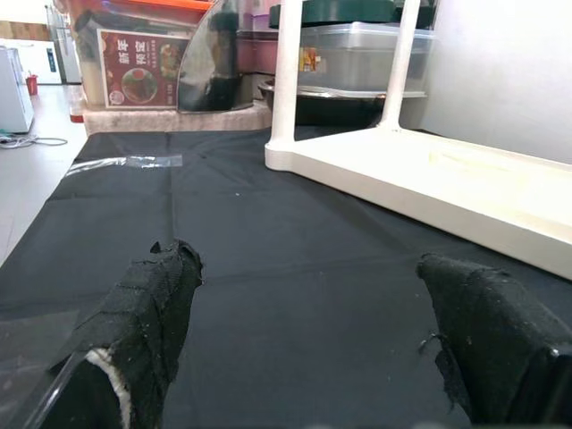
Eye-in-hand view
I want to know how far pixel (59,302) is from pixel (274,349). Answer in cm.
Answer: 16.6
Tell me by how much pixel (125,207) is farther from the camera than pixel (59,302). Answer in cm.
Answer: 15.3
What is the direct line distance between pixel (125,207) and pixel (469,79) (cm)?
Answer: 75.4
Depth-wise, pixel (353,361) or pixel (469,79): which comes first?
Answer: pixel (353,361)
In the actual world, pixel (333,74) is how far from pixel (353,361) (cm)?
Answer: 70.9
